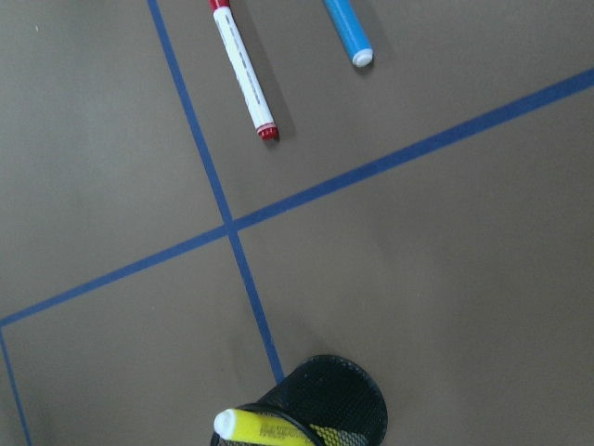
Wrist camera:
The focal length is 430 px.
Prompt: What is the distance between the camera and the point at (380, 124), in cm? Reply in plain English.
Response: The point at (380, 124) appears at a camera distance of 29.9 cm.

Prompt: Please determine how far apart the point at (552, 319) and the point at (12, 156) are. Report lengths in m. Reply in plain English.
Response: The point at (552, 319) and the point at (12, 156) sit about 0.567 m from each other.

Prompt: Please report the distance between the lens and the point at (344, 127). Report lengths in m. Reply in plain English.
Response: The depth of the point at (344, 127) is 0.312 m.

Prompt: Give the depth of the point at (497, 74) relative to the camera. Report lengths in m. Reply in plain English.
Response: Measured from the camera, the point at (497, 74) is 0.263 m away.

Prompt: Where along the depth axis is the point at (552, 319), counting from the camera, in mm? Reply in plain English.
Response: The camera sees the point at (552, 319) at a depth of 259 mm.

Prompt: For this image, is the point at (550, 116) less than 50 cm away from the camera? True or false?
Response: true

